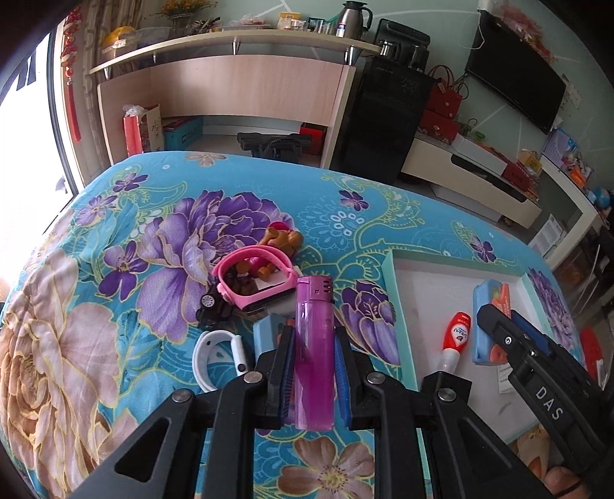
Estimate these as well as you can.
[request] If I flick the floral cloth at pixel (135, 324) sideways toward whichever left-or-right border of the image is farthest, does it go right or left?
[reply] Right
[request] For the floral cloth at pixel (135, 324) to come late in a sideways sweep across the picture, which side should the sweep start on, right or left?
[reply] Right
